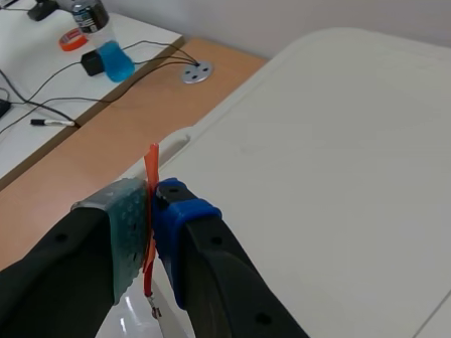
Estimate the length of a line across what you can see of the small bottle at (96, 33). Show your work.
Actual size: about 6.0 cm
Edge pixels: (87, 38), (111, 25)
Apparent size = sqrt((111 - 87)^2 + (38 - 25)^2) = 27 px
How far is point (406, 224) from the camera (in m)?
0.29
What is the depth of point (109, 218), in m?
0.10
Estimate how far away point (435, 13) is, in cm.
50.2
